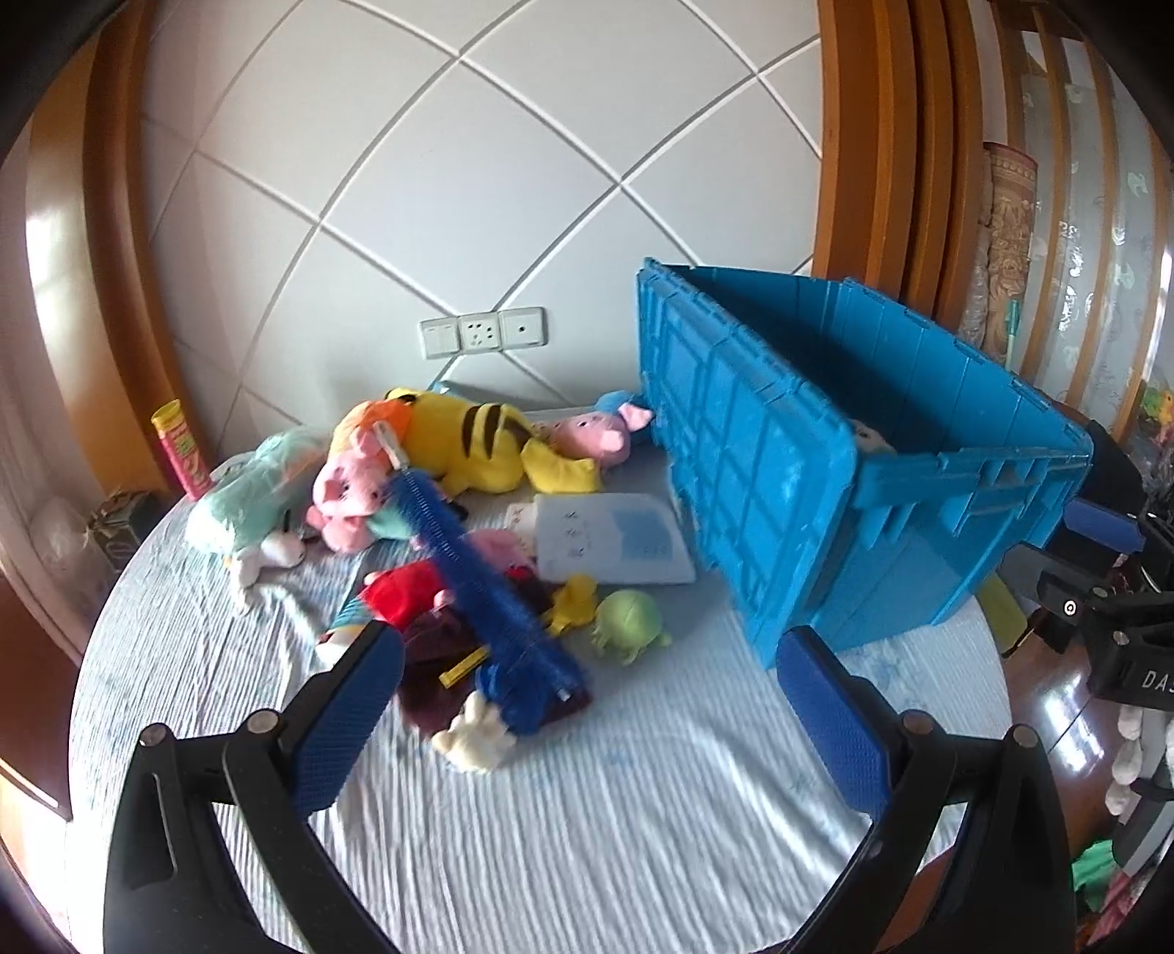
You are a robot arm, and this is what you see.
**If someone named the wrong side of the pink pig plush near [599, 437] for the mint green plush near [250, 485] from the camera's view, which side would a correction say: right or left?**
Left

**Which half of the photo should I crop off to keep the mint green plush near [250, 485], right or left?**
Right

